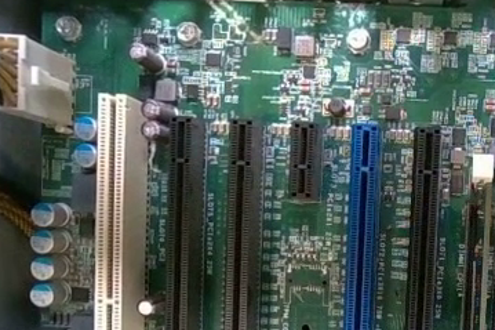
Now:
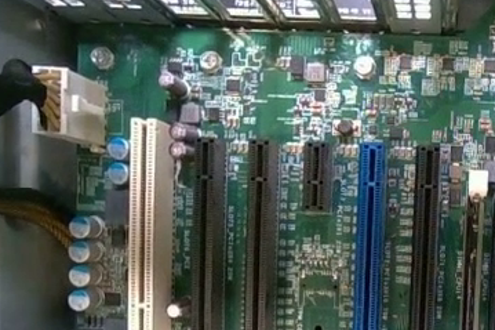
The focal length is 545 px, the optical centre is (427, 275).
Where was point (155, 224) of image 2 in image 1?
[125, 211]
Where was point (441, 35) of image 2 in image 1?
[443, 6]
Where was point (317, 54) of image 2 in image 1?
[306, 26]
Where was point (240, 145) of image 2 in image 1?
[221, 126]
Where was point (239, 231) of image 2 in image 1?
[219, 220]
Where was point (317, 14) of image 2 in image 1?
out of view
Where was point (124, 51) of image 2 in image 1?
[94, 21]
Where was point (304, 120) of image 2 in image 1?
[291, 99]
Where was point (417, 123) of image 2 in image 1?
[415, 103]
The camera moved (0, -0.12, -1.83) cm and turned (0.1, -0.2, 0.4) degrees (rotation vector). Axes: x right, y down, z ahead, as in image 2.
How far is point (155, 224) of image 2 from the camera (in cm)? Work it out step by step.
In image 1: (125, 211)
Lens distortion: small
Corrected for the turn = (125, 211) rotated by (-0.1, 0.2, -0.4) degrees = (127, 214)
Disparity in x = 127 - 155 = -28 px
Pixels from centre = 127 - 427 = -300 px
Depth = (focal length × move right - pixels from centre × move ahead) / disparity = (545 × 0 - (-300) × (-1.83)) / (-28) = (0 - 549) / (-28) = -549 / (-28) = 19.6 cm
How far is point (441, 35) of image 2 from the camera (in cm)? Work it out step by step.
In image 1: (443, 6)
Lens distortion: small
Corrected for the turn = (443, 6) rotated by (-0.1, 0.2, -0.4) degrees = (443, 7)
Disparity in y = 7 - 35 = -28 px
Pixels from centre = 7 - 275 = -268 px
Depth = (focal length × move down - pixels from centre × move ahead) / disparity = (545 × (-0.12) - (-268) × (-1.83)) / (-28) = (-65.4 - 490.44) / (-28) = -555.84 / (-28) = 19.9 cm
